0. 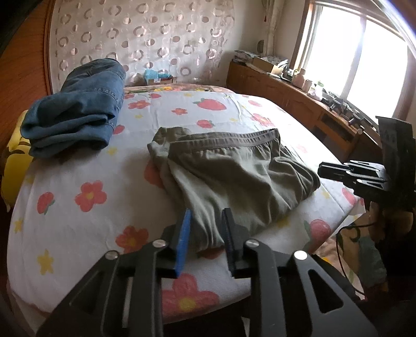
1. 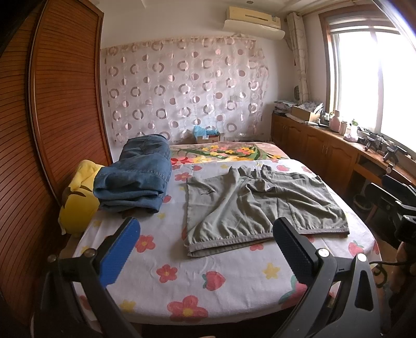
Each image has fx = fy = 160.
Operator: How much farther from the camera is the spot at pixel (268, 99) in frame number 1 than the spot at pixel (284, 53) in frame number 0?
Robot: 0.571 meters.
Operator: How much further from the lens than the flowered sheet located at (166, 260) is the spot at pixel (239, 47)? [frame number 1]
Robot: Approximately 1.424 meters.
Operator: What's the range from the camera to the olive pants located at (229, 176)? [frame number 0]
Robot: Approximately 0.165 meters.
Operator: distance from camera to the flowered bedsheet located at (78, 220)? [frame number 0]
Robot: Approximately 0.126 meters.
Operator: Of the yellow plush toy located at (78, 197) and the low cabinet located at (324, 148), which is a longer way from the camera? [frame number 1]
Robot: The low cabinet.
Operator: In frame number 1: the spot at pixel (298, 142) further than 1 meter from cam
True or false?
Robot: True.
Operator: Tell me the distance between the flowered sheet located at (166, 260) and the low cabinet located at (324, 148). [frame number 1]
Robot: Approximately 1.669 meters.
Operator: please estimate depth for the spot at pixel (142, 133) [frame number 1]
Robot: Approximately 2.052 meters.
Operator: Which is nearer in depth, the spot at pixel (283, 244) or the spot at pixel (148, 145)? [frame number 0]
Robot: The spot at pixel (283, 244).
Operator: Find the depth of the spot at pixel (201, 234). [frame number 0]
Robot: Approximately 0.126 meters.
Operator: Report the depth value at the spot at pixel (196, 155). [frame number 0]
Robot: Approximately 0.169 meters.
